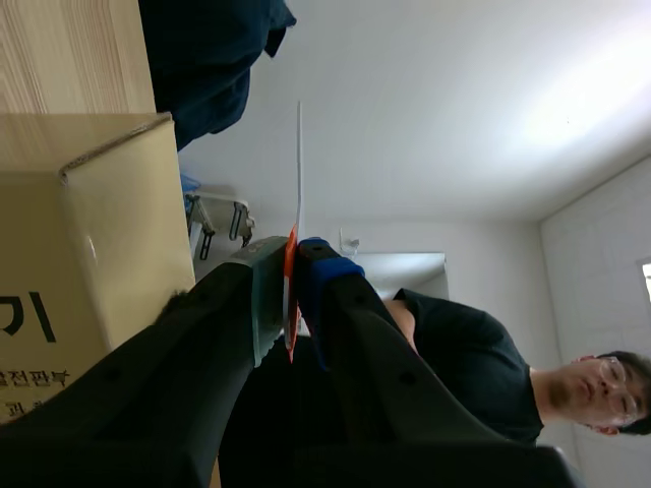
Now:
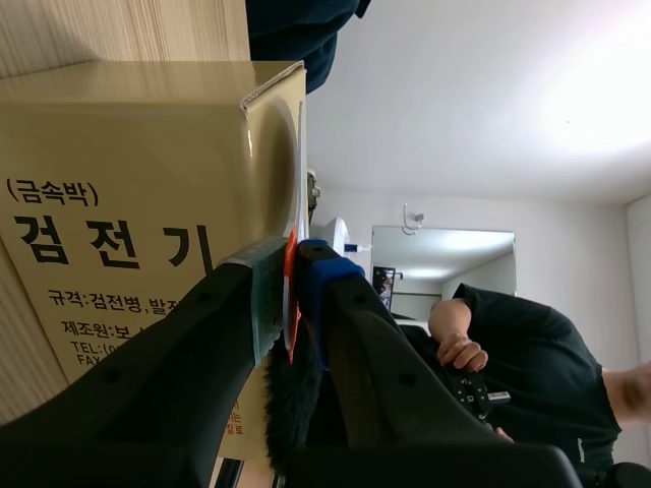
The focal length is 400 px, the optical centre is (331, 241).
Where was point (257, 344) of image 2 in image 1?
on the gripper
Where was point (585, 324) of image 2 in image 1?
[514, 335]
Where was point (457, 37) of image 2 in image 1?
[374, 72]
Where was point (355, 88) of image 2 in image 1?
[282, 120]
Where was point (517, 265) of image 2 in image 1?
[448, 284]
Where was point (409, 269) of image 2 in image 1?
hidden
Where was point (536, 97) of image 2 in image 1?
[451, 126]
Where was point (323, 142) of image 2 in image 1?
[254, 173]
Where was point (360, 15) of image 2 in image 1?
[272, 54]
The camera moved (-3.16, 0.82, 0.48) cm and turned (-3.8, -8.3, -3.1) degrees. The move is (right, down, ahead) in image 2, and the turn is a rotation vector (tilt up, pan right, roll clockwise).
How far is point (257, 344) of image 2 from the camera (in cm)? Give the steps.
Match in image 1: it moves with the camera, so can't triangulate
Depth ≈ 10.5 cm
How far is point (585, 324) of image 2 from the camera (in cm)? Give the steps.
Match in image 1: (514, 335)
Lens distortion: small
Corrected for the turn = (514, 335) rotated by (3.8, 8.3, 3.1) degrees = (581, 326)
Shift in x = 581 - 585 = -4 px, too small to triangulate
Depth ≈ 224.3 cm
